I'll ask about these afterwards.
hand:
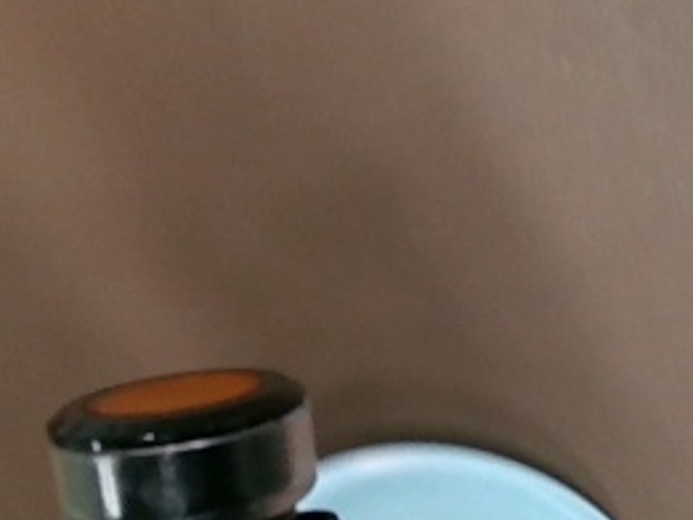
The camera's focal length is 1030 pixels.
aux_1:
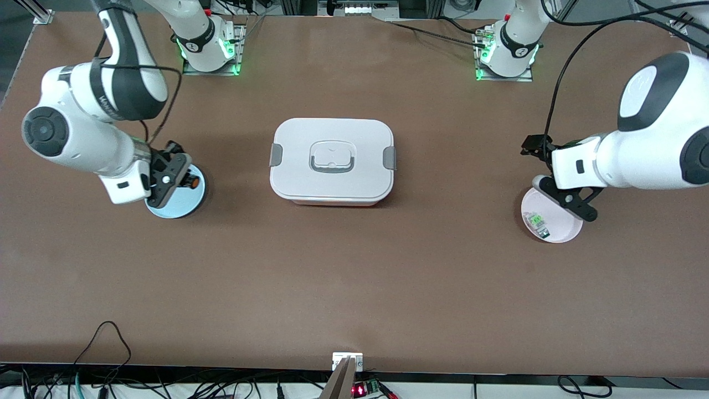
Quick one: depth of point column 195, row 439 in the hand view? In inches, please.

5.4 inches

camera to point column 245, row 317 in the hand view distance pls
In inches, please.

15.0 inches

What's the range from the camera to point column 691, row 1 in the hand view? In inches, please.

13.4 inches

